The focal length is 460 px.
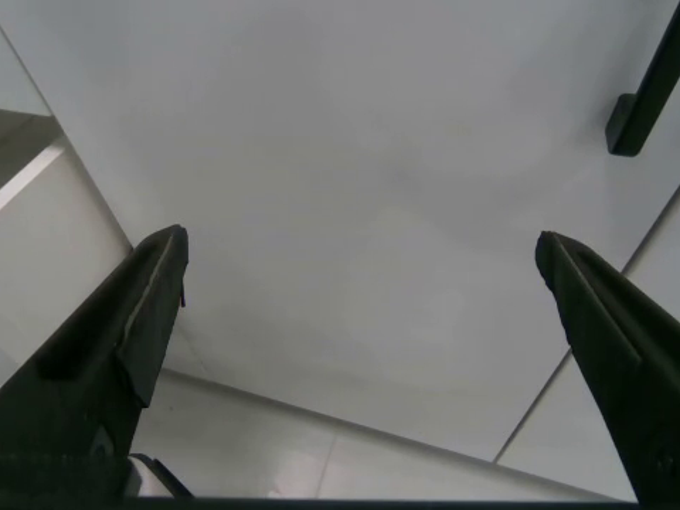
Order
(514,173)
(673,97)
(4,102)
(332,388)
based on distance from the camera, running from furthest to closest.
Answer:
(332,388)
(4,102)
(514,173)
(673,97)

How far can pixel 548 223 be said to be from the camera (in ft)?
0.928

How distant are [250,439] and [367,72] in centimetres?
60.0

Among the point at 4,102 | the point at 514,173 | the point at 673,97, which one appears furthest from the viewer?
the point at 4,102

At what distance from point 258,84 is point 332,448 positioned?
0.552 m

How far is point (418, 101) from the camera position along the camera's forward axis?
246 millimetres

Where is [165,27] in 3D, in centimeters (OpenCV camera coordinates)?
(-9.8, -12.8, 25.6)

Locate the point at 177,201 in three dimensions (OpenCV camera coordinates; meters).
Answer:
(-0.134, -0.044, 0.379)

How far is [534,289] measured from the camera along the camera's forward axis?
1.078 feet

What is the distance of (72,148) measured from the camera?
1.234ft

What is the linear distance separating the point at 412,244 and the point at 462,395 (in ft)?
0.719

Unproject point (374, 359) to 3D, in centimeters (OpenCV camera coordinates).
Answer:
(3.5, 10.6, 47.4)

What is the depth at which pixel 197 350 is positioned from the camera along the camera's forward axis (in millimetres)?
625

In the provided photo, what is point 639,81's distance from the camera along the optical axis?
0.210 m

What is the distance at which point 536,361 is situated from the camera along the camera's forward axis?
1.279 feet

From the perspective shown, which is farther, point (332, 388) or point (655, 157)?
point (332, 388)

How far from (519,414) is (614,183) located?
29.1 cm

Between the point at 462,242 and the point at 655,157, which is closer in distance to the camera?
the point at 655,157

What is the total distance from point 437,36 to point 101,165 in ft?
0.947

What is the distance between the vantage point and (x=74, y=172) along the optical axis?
39.0 cm

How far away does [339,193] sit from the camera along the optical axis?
314mm

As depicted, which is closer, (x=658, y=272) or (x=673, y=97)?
(x=673, y=97)

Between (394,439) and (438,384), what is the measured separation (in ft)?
0.780
